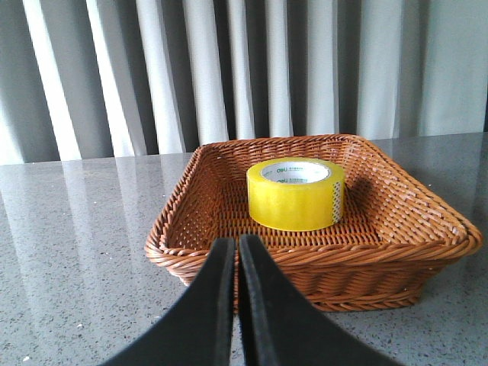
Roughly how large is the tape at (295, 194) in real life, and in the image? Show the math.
Real span: about 10.5 cm
Endpoints: (248, 194), (343, 194)
Apparent span = 343 - 248 = 95 px
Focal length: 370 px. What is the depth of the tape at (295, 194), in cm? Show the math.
Depth = focal length * real span / apparent span = 370 * 10.5 / 95 = 40.9 cm
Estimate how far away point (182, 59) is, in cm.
76.4
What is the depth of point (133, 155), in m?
0.78
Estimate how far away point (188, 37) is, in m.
0.74
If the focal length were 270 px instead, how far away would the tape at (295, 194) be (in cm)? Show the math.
Depth = focal length * real span / apparent span = 270 * 10.5 / 95 = 29.8 cm
